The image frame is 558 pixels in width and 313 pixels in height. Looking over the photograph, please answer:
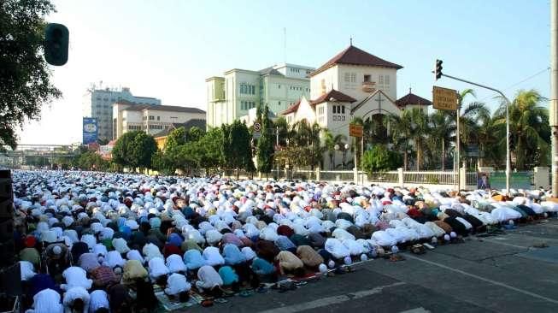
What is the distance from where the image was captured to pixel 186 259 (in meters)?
12.6

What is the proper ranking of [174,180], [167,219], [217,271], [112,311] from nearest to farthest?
1. [112,311]
2. [217,271]
3. [167,219]
4. [174,180]

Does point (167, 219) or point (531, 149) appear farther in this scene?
point (531, 149)

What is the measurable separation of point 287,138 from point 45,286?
41935mm

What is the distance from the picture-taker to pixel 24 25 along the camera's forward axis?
45.4 ft

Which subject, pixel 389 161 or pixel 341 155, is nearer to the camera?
pixel 389 161

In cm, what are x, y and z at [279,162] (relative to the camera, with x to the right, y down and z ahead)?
(0, 68, 5075)

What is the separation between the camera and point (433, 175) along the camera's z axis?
110ft

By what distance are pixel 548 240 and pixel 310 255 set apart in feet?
29.6

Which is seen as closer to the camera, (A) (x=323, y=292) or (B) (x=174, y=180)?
(A) (x=323, y=292)

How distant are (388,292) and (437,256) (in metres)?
4.32

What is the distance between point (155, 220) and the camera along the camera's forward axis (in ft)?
62.9

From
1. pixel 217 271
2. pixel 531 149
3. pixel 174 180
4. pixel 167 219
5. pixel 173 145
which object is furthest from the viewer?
pixel 173 145

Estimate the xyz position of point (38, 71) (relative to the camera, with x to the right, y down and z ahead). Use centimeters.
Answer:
(-770, -272, 1530)

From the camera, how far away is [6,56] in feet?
43.4

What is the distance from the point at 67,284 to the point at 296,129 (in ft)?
137

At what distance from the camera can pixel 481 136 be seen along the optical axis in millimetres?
35562

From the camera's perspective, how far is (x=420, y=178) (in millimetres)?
34625

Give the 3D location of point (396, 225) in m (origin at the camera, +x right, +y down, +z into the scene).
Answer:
(4.06, 2.38, 16.58)

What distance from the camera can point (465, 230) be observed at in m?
17.3

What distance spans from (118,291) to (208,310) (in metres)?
1.91

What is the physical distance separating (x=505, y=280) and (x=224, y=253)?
714 centimetres

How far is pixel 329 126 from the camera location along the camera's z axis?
172 ft
